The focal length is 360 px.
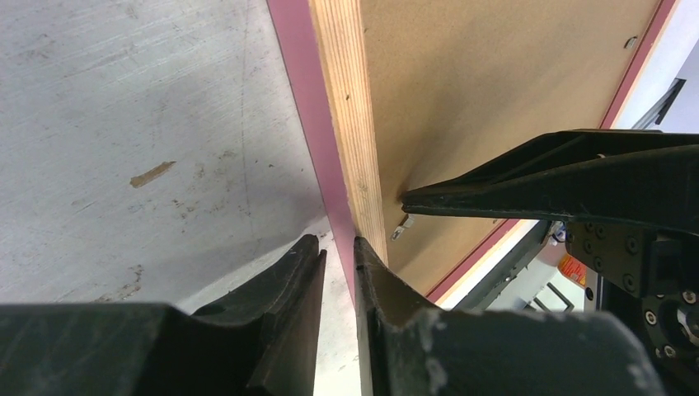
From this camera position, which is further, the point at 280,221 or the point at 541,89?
the point at 541,89

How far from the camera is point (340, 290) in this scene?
0.677ft

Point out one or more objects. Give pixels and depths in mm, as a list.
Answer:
- little metal clip (401, 228): 194 mm

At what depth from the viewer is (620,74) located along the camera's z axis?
321 mm

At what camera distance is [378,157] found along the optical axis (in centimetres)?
15.0

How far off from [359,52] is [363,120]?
0.023 m

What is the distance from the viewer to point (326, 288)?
0.638 ft

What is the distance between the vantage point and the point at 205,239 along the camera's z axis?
0.400ft

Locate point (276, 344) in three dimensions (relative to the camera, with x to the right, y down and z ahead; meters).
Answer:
(-0.013, 0.025, 0.064)

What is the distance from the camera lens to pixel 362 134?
0.409 ft

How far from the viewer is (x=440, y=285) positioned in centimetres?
28.5

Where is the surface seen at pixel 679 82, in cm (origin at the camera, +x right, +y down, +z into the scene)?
(58.8, -21.3, 62.4)

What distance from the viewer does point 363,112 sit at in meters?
0.120

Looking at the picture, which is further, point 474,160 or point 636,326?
point 474,160

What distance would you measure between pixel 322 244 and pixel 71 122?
0.360ft

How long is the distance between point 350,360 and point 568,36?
0.267m

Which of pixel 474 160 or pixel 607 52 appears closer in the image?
pixel 474 160

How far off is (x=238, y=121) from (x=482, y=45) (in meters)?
0.117
